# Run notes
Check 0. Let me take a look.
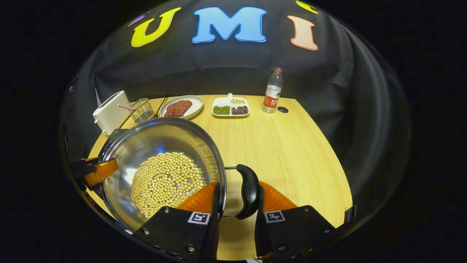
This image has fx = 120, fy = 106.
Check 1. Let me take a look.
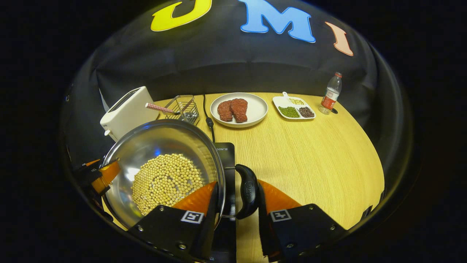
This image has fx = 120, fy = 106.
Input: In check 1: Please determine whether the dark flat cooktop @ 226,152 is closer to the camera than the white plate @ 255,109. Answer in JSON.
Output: {"estimate": true}
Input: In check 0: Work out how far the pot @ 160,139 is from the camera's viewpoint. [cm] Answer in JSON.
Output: {"estimate_cm": 22.1}
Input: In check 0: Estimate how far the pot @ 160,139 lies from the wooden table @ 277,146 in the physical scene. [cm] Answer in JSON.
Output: {"estimate_cm": 33.1}
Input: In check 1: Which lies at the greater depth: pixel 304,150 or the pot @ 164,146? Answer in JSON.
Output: {"estimate": "pixel 304,150"}
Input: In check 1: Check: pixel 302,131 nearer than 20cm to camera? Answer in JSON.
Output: {"estimate": false}
